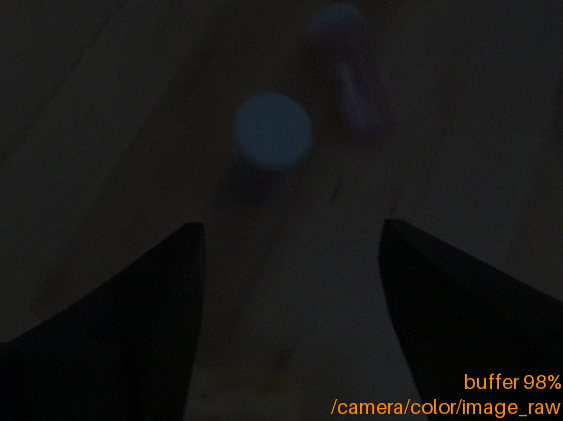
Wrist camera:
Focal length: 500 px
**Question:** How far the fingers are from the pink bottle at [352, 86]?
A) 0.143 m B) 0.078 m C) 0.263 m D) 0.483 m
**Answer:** A)

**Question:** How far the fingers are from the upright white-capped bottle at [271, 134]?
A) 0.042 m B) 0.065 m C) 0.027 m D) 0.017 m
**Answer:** B)

